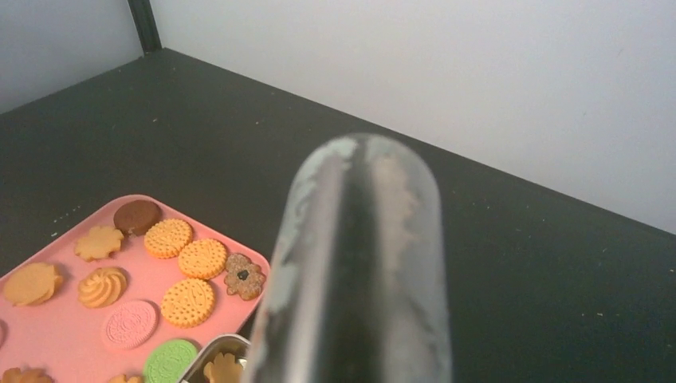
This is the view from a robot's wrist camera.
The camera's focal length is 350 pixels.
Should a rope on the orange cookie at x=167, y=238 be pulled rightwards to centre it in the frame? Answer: yes
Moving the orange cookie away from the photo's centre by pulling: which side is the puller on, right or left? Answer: left
